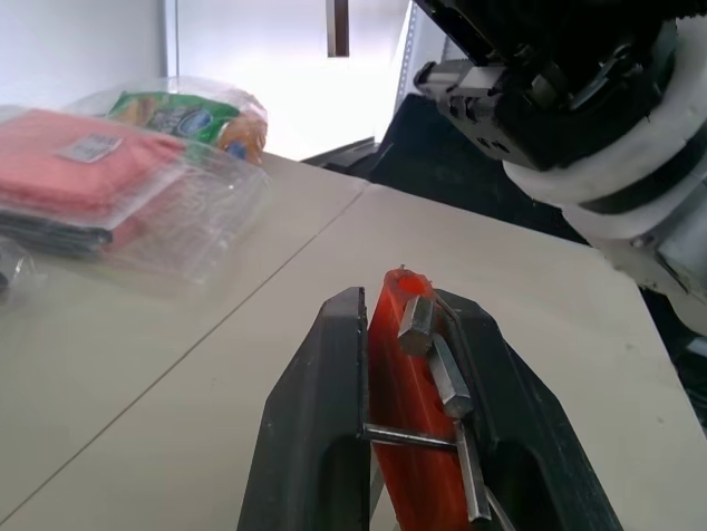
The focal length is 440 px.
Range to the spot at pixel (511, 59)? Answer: 10.9 centimetres
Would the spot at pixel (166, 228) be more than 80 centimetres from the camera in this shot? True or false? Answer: false
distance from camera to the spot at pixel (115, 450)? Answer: 25.0 centimetres
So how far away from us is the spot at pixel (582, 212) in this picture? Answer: 14.7 centimetres
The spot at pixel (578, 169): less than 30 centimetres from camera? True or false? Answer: true
